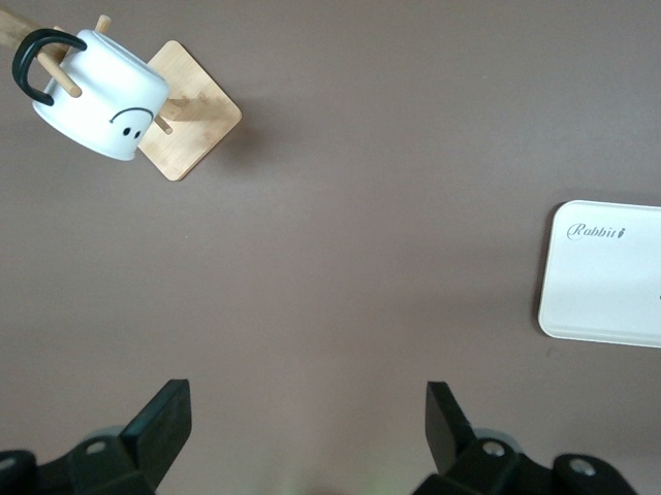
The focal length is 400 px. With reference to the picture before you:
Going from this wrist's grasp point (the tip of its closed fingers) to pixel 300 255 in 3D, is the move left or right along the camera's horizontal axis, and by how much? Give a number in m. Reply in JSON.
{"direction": "left", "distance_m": 0.045}

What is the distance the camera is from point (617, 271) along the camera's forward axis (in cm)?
62.6

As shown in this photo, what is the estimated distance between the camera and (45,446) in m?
0.718

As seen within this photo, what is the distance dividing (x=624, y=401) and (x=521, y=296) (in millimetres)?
249

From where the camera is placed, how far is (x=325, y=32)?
612 mm

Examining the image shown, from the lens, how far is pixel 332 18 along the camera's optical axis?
60.9cm

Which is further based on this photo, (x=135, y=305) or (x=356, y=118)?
(x=135, y=305)

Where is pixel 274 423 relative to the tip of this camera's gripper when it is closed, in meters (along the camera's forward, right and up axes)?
(0.526, -0.093, -0.235)

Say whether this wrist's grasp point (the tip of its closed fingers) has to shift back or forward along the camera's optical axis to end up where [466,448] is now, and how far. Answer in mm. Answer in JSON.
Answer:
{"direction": "back", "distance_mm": 55}

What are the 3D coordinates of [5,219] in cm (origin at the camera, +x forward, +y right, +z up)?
(67.3, -55.6, 5.6)

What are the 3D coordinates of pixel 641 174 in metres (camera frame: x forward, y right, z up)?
(0.612, 0.475, 0.119)

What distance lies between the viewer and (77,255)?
0.673 metres

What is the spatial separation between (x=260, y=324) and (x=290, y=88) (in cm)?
38.5

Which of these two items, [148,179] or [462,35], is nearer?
[462,35]

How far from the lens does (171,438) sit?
136 mm

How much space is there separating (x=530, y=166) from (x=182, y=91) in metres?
0.555

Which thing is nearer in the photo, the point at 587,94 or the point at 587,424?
the point at 587,94

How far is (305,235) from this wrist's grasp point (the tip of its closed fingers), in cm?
49.5

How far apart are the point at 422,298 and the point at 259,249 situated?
27.8cm

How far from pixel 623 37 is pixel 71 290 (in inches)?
37.99

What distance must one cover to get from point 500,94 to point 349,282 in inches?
14.70

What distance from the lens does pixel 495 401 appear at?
665mm

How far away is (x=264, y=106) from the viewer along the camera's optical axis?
629mm

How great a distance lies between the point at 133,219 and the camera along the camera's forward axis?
661 millimetres

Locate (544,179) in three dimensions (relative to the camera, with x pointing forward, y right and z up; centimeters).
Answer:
(62.0, 32.9, 11.2)
